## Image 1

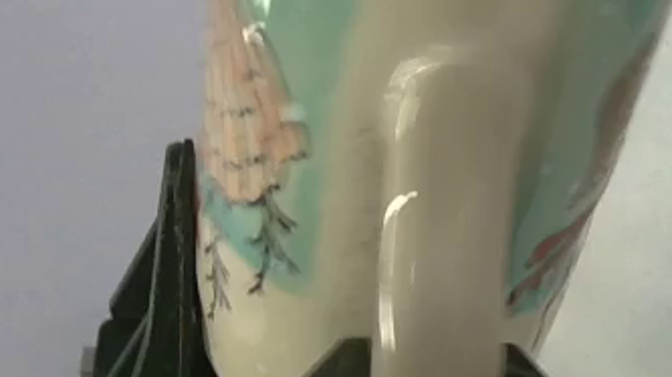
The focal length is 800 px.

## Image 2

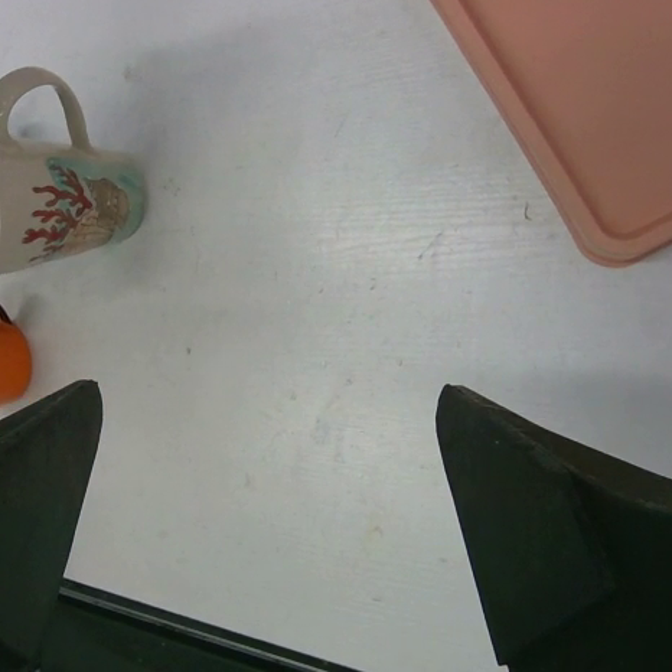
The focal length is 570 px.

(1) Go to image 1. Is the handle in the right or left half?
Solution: right
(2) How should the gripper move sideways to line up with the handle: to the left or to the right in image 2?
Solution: left
